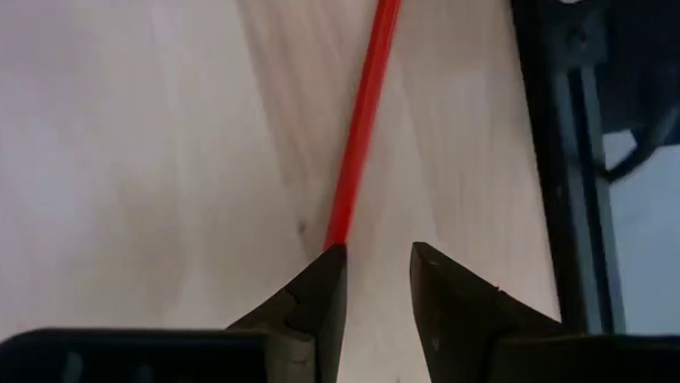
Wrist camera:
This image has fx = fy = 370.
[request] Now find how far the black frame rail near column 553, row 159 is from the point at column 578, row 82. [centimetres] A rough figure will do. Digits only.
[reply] 3
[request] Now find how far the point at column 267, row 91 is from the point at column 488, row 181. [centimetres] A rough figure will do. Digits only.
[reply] 8
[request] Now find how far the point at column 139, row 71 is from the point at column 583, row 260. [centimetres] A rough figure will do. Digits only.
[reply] 16
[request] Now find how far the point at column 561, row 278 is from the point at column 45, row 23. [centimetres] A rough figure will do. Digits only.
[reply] 19
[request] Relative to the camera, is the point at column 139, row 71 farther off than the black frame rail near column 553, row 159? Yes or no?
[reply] no
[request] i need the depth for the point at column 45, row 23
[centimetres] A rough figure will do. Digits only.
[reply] 10
